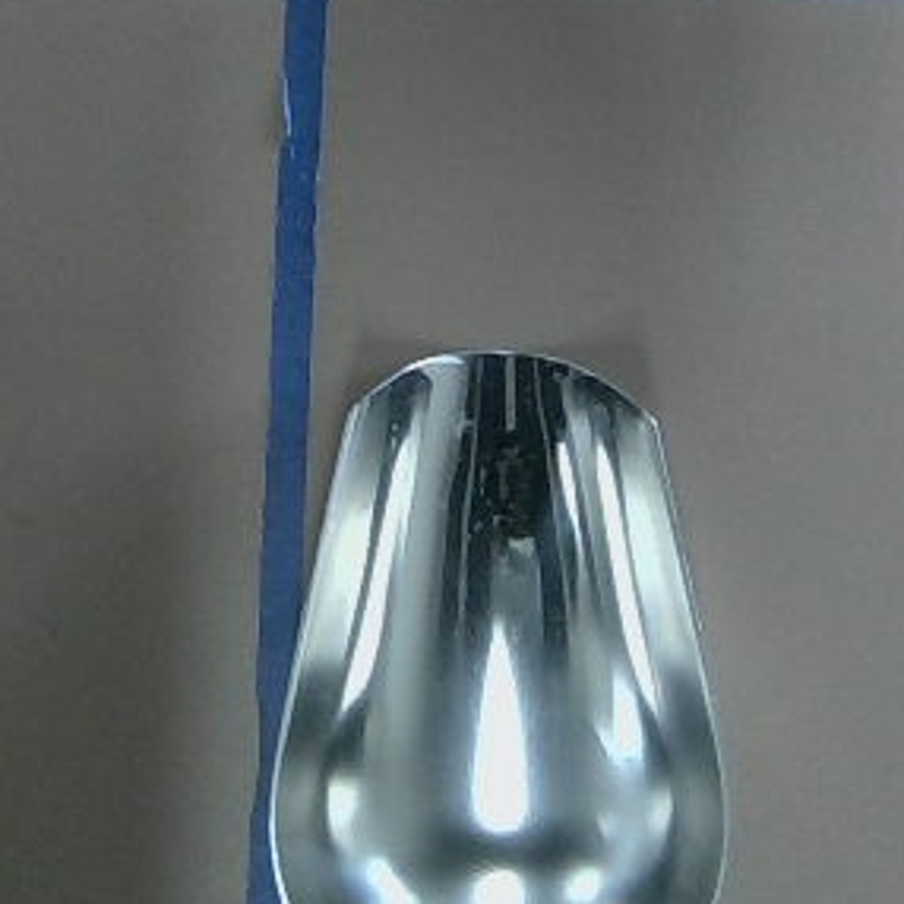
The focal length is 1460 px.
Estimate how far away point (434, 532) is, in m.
0.34
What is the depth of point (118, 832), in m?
0.35
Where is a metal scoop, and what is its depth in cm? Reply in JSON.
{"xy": [497, 810], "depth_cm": 32.4}
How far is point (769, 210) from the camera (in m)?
0.35
